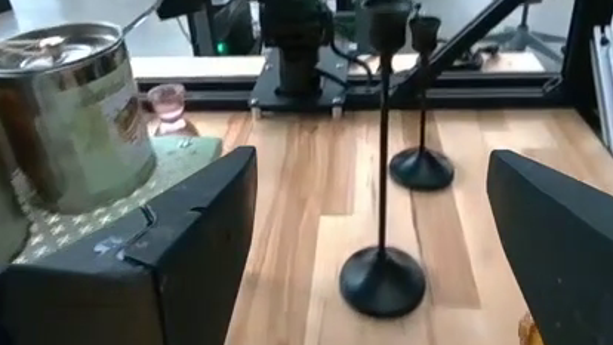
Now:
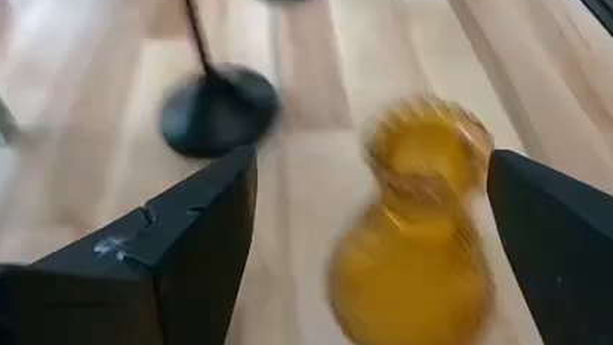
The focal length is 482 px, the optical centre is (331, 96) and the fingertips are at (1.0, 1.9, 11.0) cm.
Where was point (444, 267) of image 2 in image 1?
out of view
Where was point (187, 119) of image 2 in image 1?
[359, 281]
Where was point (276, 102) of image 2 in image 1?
[423, 280]
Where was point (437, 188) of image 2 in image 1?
out of view
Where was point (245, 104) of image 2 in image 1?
[401, 279]
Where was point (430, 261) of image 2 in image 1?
out of view
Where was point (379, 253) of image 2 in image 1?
out of view
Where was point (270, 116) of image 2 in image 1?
[422, 292]
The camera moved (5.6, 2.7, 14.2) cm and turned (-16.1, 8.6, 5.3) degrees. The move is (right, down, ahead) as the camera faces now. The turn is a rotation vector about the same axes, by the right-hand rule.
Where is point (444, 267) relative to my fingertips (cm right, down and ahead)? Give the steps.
Same point in image 1: out of view, so can't triangulate
Depth by eye ≈ 17.6 cm
Right of the camera = (x − centre x) × depth ÷ focal length = (444 − 331) × 17.6 ÷ 482 = 4.1 cm
Down from the camera = (y − centre y) × depth ÷ focal length = (267 − 96) × 17.6 ÷ 482 = 6.2 cm
From the fingertips = (right, down, depth) − fingertips = (4.1, 6.2, 17.6) − (1.0, 1.9, 11.0) = (3.1, 4.3, 6.6) cm
If I closed now, would that point be between the fingertips? no
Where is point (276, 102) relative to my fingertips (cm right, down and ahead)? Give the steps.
Same point in image 1: (423, 280)
Lens distortion: small
With the camera's turn undone = (423, 280) rotated by (16.1, -8.6, -5.3) degrees = (355, 129)
Disparity in x = 355 − 276 = 79 px
Pixels from centre = 355 − 331 = 24 px
Depth = (focal length × move right − pixels from centre × move ahead) ÷ disparity = (482 × 5.6 − 24 × 14.2) ÷ 79 = (2699.2 − 340.8) ÷ 79 = 2358.4 ÷ 79 = 29.9 cm
Right of the camera = (x − centre x) × depth ÷ focal length = (276 − 331) × 29.9 ÷ 482 = -3.4 cm
Down from the camera = (y − centre y) × depth ÷ focal length = (102 − 96) × 29.9 ÷ 482 = 0.4 cm
From the fingertips = (right, down, depth) − fingertips = (-3.4, 0.4, 29.9) − (1.0, 1.9, 11.0) = (-4.4, -1.5, 18.9) cm
If I closed now, would that point be between the fingertips? no
